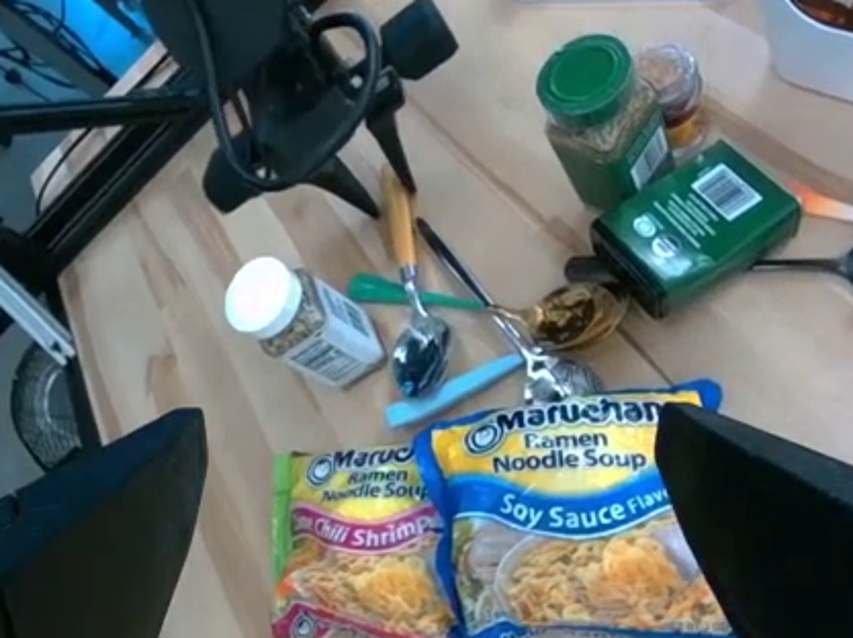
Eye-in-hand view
[request] Were the herb jar at [309, 326] moved across to the gripper's other side, would it appear right of the gripper in the image?
[reply] yes
[request] With a gradient filter shading the upper part of the frame, which of the green-lidded jar at [596, 95] or the herb jar at [309, 326] receives heavier shading?
[reply] the green-lidded jar
[request] When passing the green-lidded jar at [596, 95] over to the herb jar at [309, 326], does the object travel rightward in the photo?
[reply] no
[request] To remove the green box at [686, 234] from the shot by discarding one half, right or left, which half goes?
[reply] right
